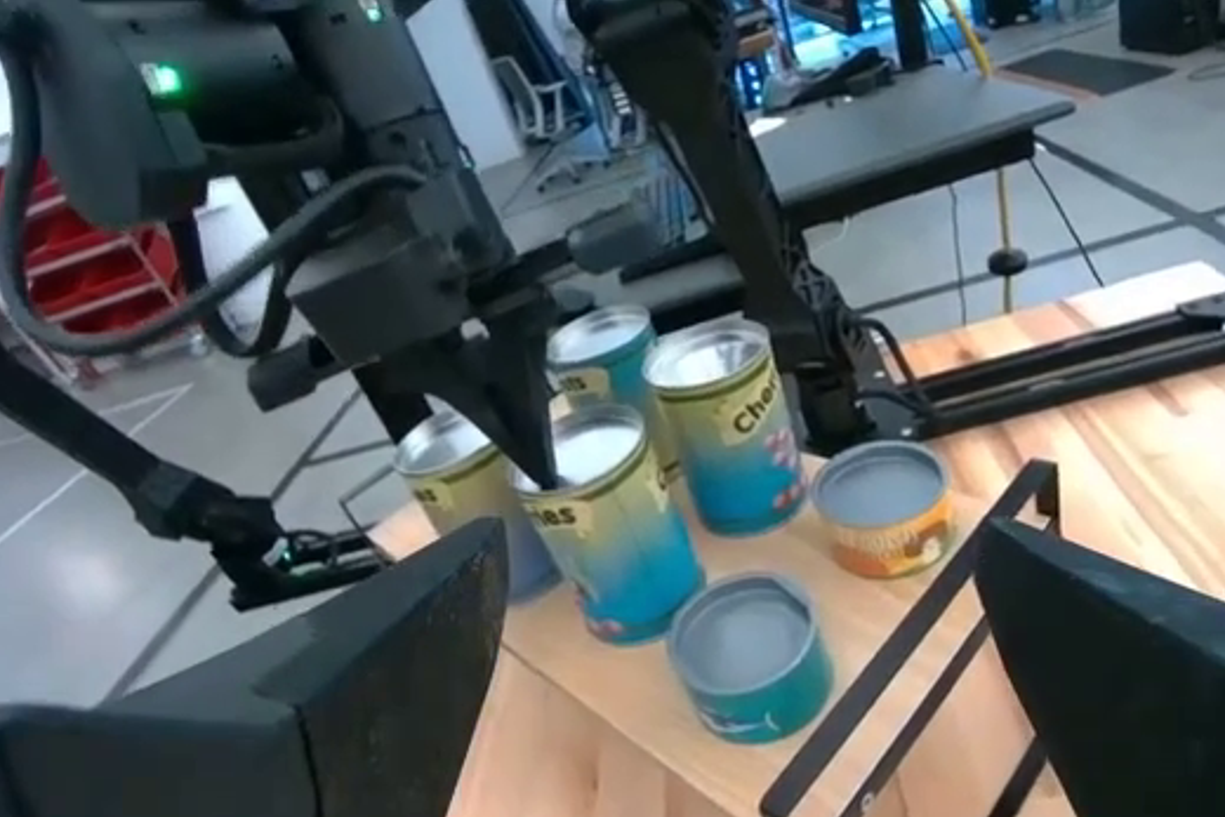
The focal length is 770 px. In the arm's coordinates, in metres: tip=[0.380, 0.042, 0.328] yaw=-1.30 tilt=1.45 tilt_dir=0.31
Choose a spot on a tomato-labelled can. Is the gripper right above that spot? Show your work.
Tomato-labelled can: at (448, 460)
Spot straight below the gripper: below the image
Error right in the image: about -0.163 m
Error up in the image: about 0.244 m
Image right, in the arm's axes = (cos(yaw), sin(yaw)) = (cos(-1.30), sin(-1.30)) = (0.267, -0.964)
Image up, in the arm's axes = (-sin(yaw), cos(yaw)) = (0.964, 0.267)
Move = error right * image right + error up * image up = -0.163 * (0.267, -0.964) + 0.244 * (0.964, 0.267) = (0.192, 0.222) m
New position = tip + move = (0.380, 0.042) + (0.192, 0.222) = (0.572, 0.264) m
Distance to move = sqrt(0.192^2 + 0.222^2) = 0.294 m
Lined up (within 0.02 m)? 0.294 >= 0.02, so no
